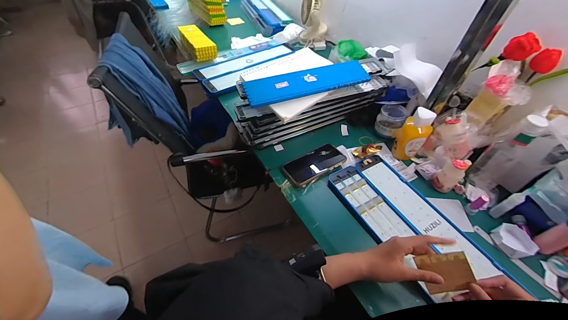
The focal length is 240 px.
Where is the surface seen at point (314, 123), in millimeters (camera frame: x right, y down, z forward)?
(94, -112, 746)

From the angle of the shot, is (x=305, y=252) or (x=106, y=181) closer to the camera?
(x=305, y=252)

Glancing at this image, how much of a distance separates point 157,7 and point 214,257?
4.930 feet

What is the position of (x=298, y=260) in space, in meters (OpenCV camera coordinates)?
(0.024, 0.173, 0.418)

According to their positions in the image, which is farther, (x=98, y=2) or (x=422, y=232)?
(x=98, y=2)

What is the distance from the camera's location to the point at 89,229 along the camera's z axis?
1313 millimetres

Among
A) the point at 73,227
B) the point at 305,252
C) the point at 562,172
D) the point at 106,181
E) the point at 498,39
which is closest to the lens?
the point at 305,252

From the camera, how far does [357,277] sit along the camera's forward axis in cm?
43.5

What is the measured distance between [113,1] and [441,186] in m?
2.673

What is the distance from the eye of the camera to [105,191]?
153.9 cm

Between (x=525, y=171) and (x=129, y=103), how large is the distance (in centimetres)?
107.6

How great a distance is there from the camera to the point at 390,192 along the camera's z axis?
0.615 meters

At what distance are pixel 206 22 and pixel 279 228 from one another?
119.0 centimetres

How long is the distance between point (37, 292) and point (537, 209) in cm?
83.7

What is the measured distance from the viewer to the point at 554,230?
542 millimetres

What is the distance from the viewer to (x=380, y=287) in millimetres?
465

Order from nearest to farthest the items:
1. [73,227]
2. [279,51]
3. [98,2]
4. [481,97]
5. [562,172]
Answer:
[562,172]
[481,97]
[279,51]
[73,227]
[98,2]

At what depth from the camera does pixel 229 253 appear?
50.13 inches

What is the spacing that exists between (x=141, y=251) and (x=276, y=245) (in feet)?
2.296

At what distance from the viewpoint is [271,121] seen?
2.087 ft

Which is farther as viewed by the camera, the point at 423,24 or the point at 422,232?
the point at 423,24

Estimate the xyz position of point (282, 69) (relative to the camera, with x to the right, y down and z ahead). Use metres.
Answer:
(-0.005, -0.258, 0.690)

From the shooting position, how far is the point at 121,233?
132.3cm
